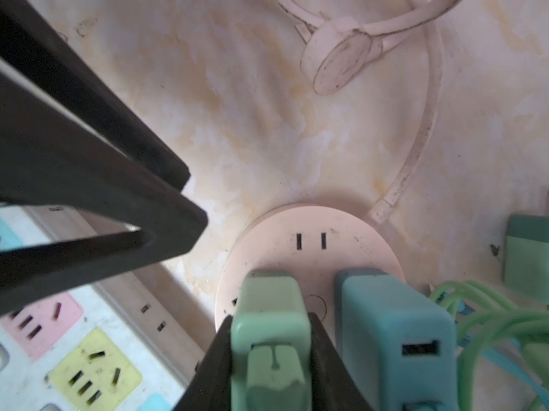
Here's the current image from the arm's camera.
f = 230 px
Query: Tell me which of the point at (x=379, y=124) and the point at (x=404, y=295) is more distant from the lens.
Result: point at (x=379, y=124)
Query: Give me the depth of the point at (x=466, y=239). Report lengths in millimetres. Just the number.
Result: 154
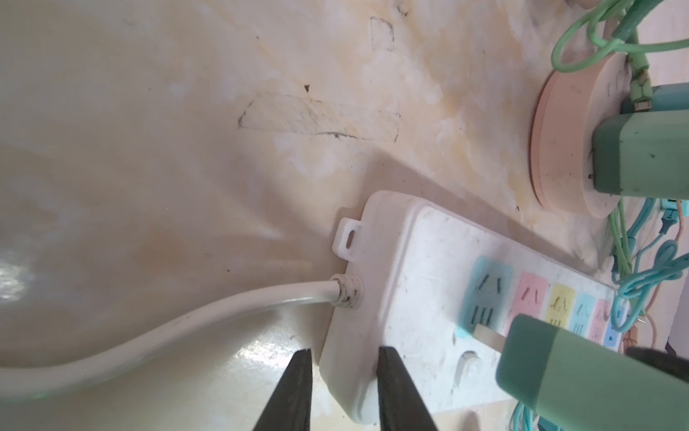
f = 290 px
Query: Tell me which of the point at (x=536, y=132) and the point at (x=229, y=345) is more distant from the lens.
Result: point at (x=536, y=132)
Query: Give me the depth of the point at (x=230, y=250). Report lengths in millimetres. Just the number.
Result: 97
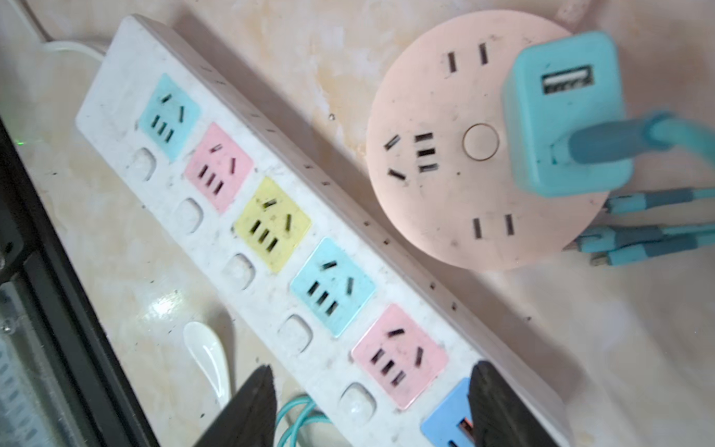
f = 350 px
Query: Tell me which of the point at (x=320, y=364) and the point at (x=584, y=171) is more distant from the lens.
Result: point at (x=320, y=364)
Query: Give me the depth of the point at (x=73, y=31). Report lengths in millimetres. Just the number.
Result: 252
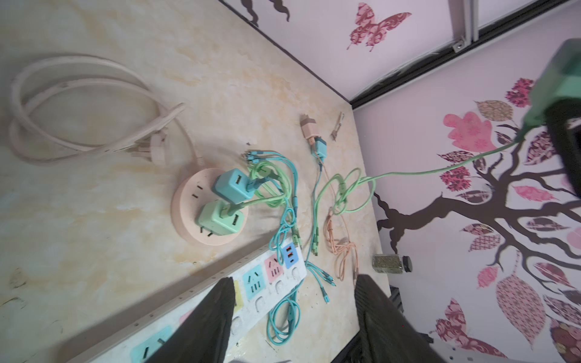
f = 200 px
Query: Tell me which of the point at (x=412, y=261) and the point at (x=187, y=141) is more distant from the lens.
Result: point at (x=412, y=261)
Query: Give me the depth of the point at (x=372, y=250). Report lengths in millimetres. Just the number.
Result: 684
